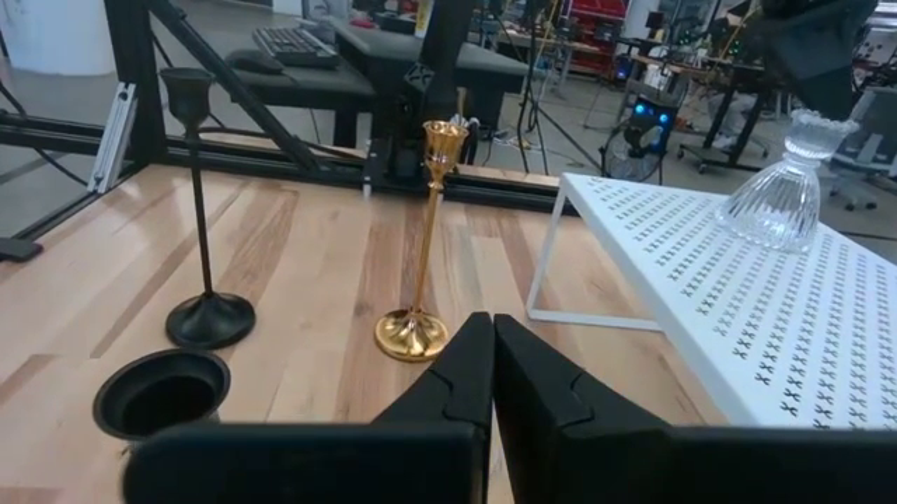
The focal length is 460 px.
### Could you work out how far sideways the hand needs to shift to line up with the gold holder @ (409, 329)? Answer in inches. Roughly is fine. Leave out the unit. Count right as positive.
-2

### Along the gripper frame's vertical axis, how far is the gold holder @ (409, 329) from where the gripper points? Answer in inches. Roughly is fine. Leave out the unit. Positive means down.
6

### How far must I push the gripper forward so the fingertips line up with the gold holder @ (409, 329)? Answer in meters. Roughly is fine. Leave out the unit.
0.25

